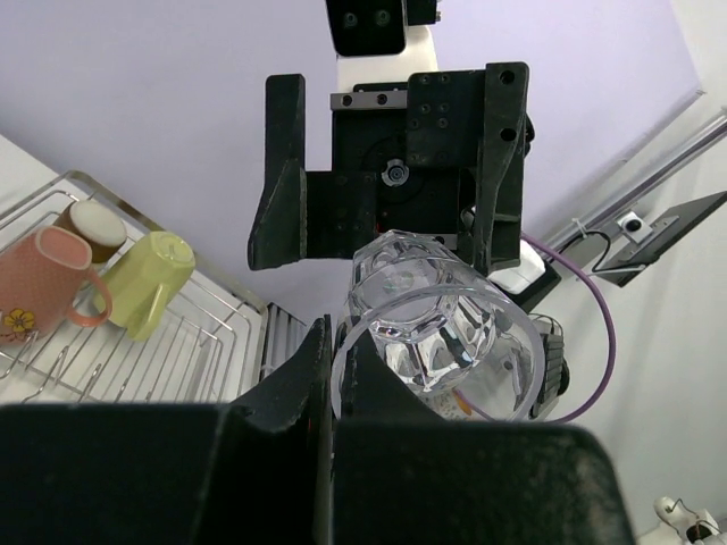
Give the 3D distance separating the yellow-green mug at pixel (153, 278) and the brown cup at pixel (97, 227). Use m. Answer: roughly 0.082 m
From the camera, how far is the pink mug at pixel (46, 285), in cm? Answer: roughly 40.1 cm
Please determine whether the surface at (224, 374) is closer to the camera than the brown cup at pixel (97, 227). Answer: no
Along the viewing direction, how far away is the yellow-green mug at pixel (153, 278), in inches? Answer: roughly 20.2 in
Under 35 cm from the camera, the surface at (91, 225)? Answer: no
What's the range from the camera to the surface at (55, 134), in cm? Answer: roughly 68.1 cm
